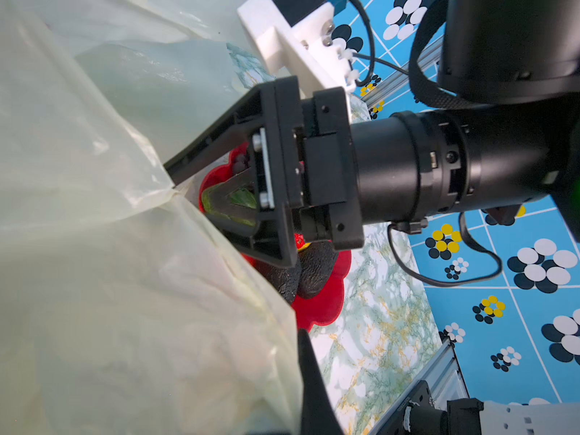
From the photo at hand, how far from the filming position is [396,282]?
58.1cm

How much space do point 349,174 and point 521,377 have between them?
0.79 m

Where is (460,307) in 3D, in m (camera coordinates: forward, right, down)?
(0.663, 0.459, 0.225)

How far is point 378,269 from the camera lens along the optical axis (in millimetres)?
543

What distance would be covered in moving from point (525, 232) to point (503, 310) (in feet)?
0.60

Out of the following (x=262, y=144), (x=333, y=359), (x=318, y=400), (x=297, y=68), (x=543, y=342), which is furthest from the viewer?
(x=543, y=342)

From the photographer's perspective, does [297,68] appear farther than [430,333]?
No

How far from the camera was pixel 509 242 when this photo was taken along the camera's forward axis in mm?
587

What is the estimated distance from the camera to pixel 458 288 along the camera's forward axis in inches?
26.21

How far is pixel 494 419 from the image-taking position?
0.35m

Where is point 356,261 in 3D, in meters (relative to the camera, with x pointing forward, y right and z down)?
(0.495, 0.136, 0.081)

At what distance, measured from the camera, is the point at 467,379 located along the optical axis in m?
0.65

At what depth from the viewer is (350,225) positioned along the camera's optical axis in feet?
0.32

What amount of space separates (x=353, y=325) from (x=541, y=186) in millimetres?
373

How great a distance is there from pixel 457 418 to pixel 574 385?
0.37m

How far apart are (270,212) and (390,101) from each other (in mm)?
853

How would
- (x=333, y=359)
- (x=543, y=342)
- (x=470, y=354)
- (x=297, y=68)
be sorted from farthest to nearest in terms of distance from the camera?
(x=470, y=354) > (x=543, y=342) > (x=333, y=359) > (x=297, y=68)

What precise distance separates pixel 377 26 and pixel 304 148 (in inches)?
26.77

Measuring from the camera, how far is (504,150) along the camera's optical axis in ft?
0.36

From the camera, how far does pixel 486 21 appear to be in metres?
0.09

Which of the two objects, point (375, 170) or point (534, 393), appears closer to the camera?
point (375, 170)

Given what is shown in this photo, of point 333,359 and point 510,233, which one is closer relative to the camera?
point 333,359

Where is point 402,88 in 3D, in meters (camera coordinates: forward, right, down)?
(0.758, 0.362, -0.391)
